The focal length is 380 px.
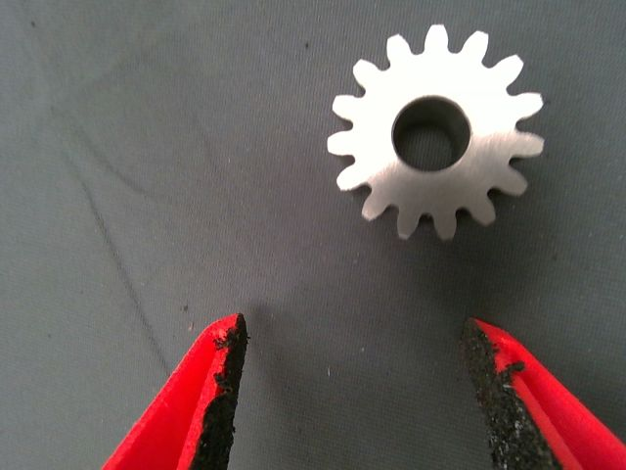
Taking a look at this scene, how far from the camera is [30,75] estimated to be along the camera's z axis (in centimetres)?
11.9

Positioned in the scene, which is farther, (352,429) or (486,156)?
(352,429)

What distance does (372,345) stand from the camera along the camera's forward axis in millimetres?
106

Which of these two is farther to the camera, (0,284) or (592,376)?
(0,284)

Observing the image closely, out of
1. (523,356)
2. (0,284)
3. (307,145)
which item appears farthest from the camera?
(0,284)

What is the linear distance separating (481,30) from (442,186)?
0.134 ft

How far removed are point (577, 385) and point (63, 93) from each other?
0.555 ft

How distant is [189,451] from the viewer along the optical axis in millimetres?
60

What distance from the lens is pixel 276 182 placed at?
0.11 m

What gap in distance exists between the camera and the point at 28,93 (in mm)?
119

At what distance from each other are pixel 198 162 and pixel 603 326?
117 mm

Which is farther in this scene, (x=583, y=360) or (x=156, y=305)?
(x=156, y=305)

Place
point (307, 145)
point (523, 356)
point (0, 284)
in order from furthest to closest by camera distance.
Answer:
1. point (0, 284)
2. point (307, 145)
3. point (523, 356)

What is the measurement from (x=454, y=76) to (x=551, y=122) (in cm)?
2.9

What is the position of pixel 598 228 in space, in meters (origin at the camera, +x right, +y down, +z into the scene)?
(0.069, -0.003, 0.093)

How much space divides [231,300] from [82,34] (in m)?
0.09

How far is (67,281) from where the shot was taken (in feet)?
0.40

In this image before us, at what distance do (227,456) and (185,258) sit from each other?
0.06 m

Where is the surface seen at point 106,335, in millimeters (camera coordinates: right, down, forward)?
(-69, 31, 122)

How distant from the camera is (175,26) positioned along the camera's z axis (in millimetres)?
109

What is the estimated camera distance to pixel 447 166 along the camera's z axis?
0.317 feet

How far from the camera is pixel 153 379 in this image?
0.394 feet

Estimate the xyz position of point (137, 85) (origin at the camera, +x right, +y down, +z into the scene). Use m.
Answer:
(-0.054, -0.046, 0.112)
